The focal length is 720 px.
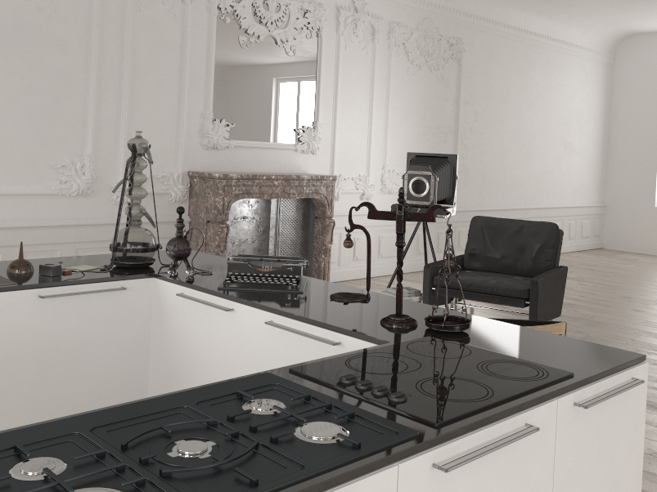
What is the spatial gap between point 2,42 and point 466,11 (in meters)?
6.11

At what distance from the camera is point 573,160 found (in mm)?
11932

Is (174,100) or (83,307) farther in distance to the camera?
(174,100)

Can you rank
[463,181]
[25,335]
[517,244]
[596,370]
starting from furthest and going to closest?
1. [463,181]
2. [517,244]
3. [25,335]
4. [596,370]

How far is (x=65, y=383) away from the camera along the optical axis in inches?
125

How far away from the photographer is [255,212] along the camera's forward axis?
299 inches

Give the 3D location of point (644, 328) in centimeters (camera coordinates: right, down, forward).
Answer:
(292, 76, 674)

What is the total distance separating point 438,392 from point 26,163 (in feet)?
16.0

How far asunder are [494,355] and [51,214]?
15.5ft

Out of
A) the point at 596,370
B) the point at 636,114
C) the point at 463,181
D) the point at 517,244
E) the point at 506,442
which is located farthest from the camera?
the point at 636,114

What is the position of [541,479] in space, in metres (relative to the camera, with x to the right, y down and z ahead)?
(0.54, 0.59, 1.91)

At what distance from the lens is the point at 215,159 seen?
7.03 metres

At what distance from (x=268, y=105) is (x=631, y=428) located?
571 centimetres

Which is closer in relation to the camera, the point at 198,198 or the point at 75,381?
the point at 75,381

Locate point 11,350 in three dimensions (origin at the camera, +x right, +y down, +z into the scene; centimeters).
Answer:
(-127, 41, 299)

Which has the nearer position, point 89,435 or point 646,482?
point 89,435

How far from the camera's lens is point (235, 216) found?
742cm

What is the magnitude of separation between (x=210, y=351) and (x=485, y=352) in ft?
4.19

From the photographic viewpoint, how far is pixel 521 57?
10.5 m

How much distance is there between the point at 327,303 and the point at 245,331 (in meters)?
0.34

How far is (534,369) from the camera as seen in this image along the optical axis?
6.84ft

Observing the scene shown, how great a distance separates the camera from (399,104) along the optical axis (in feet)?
28.8

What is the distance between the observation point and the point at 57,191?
597cm
